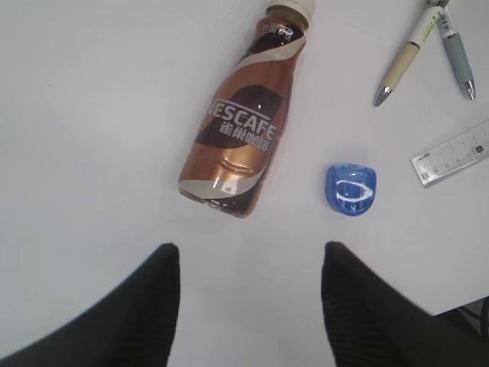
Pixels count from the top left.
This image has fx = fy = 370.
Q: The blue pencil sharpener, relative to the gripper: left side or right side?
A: right
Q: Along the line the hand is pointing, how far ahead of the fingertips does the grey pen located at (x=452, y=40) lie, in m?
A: 0.225
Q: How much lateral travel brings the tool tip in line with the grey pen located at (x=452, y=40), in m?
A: right 0.165
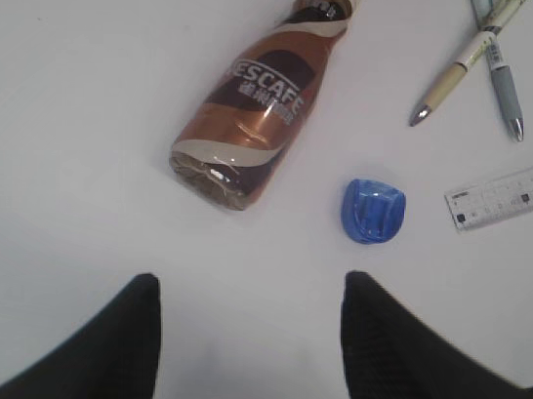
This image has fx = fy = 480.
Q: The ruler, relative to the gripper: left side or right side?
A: right
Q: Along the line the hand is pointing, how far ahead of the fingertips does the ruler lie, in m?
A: 0.220
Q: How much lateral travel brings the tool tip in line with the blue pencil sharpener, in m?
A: right 0.079
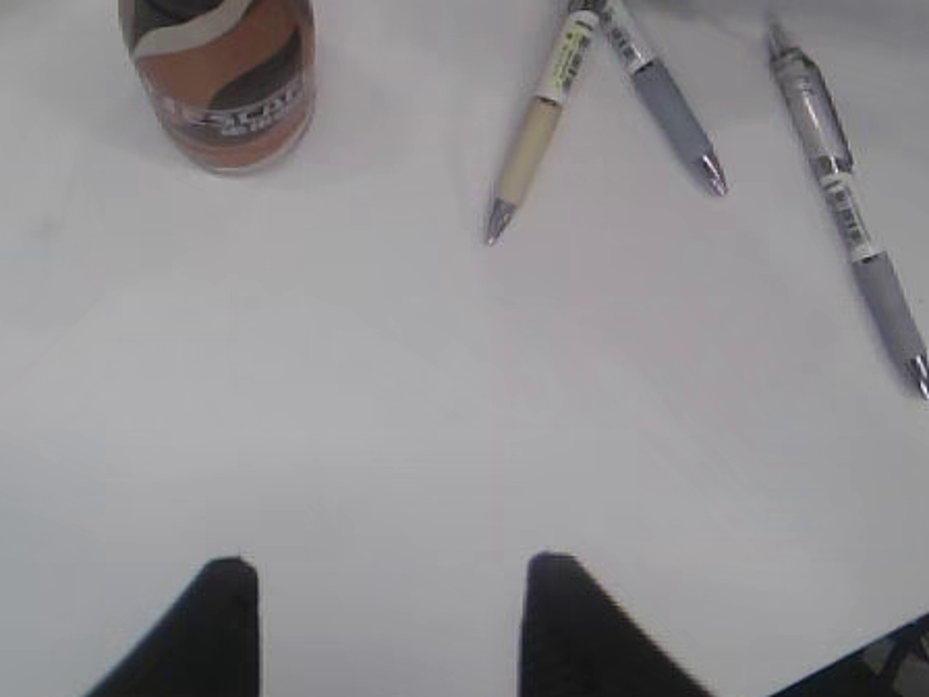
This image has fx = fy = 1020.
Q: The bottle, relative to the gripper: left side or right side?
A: left
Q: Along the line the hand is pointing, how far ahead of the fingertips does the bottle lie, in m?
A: 0.180
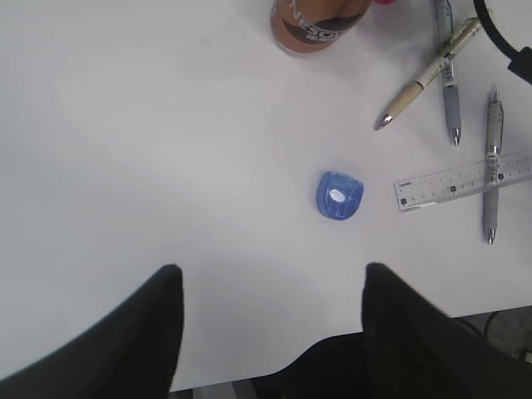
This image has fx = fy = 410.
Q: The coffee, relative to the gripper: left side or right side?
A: right
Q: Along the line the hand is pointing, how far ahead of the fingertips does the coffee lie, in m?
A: 0.216
